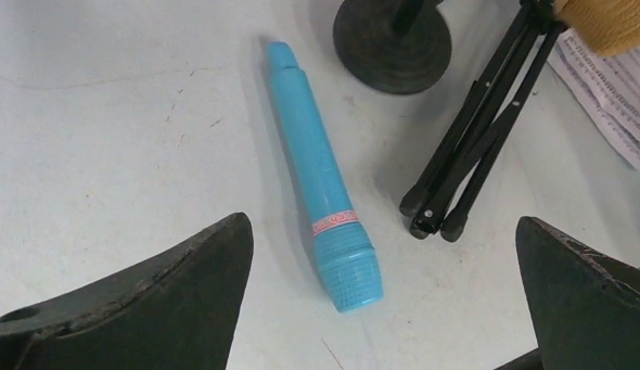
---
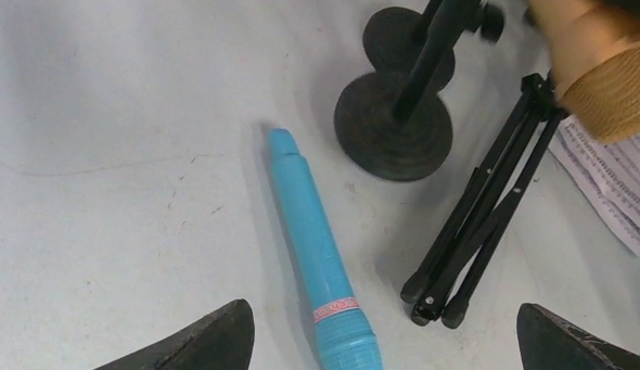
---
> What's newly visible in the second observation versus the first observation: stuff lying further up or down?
up
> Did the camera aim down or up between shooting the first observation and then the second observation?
up
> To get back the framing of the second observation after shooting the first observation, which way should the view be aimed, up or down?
up
